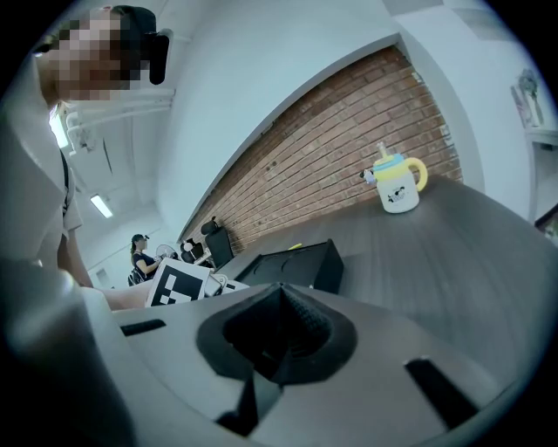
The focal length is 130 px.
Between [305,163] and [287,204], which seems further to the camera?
[287,204]

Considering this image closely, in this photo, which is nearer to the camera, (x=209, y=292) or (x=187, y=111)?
(x=209, y=292)

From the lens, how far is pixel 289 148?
2.625ft

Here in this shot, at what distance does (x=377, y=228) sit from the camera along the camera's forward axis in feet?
1.06

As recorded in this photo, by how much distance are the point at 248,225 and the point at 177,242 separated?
3.46m

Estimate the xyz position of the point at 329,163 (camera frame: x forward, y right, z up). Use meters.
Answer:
(0.714, 0.286, 0.330)

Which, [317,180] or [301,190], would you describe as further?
[301,190]

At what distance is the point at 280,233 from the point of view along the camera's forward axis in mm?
844

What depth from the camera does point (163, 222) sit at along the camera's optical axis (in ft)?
10.92

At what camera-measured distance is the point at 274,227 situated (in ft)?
3.81

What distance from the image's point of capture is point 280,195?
988 mm

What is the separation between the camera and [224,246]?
1445 millimetres

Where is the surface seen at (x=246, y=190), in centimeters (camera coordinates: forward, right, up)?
(115.6, -30.9, 26.3)

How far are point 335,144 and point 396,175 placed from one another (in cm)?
47.7

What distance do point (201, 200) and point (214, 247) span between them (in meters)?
0.62

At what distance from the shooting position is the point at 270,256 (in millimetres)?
372

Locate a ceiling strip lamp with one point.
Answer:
[103, 205]

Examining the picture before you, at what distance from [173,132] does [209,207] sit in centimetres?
110.6
